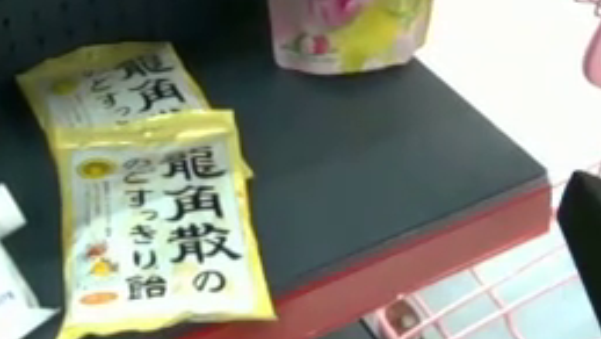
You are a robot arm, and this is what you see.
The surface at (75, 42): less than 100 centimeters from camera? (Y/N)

Y

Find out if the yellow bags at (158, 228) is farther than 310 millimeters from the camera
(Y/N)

Y

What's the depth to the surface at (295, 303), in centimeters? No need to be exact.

49

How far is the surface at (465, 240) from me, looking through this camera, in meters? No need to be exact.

0.56

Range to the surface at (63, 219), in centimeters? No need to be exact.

49

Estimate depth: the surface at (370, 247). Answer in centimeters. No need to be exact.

52

